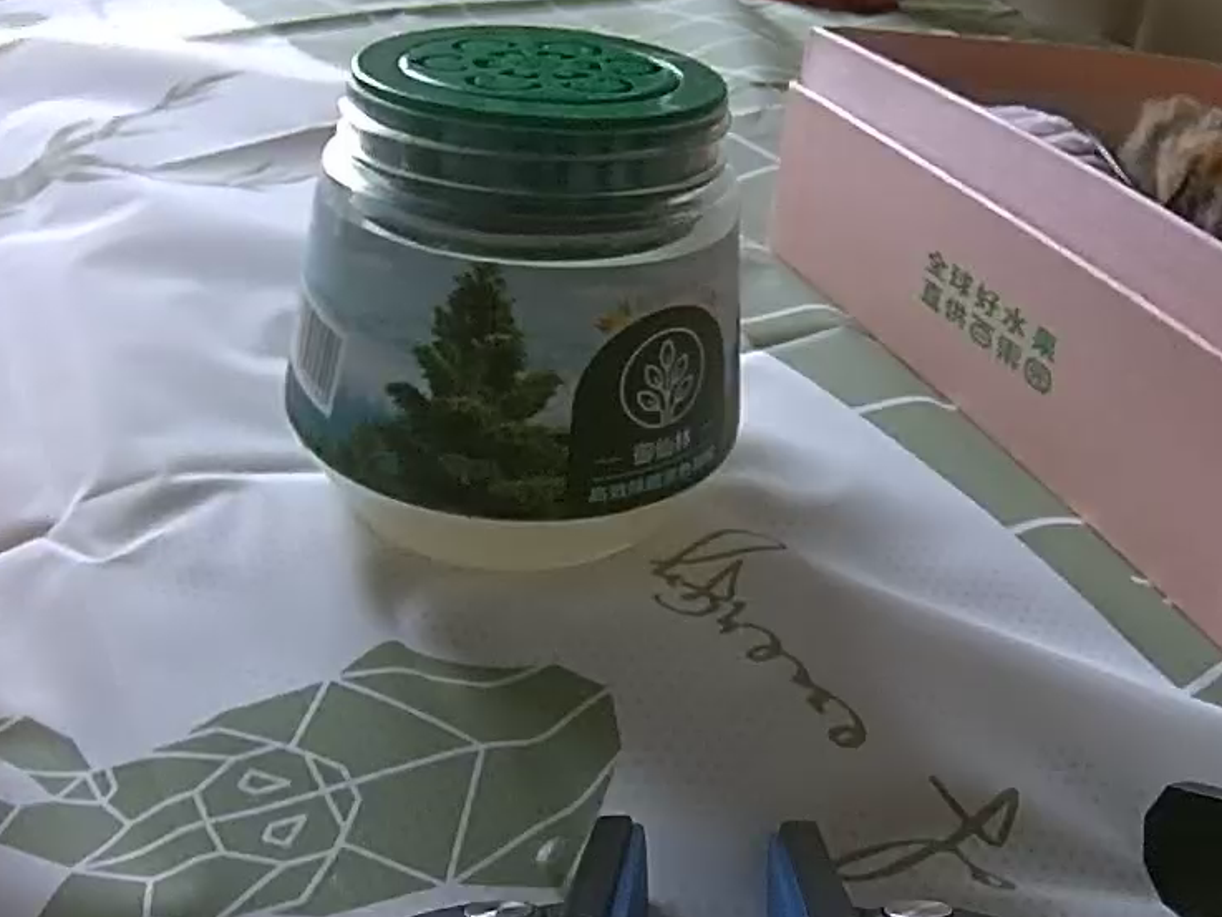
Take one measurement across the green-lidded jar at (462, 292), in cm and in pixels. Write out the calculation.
Real span ≈ 7.4 cm
Endpoints: (303, 279), (736, 315)
Span in the image = √((736 - 303)² + (315 - 279)²) = 434 px
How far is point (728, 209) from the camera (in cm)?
20.8
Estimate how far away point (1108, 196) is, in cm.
22.8
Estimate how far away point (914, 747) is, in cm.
19.1
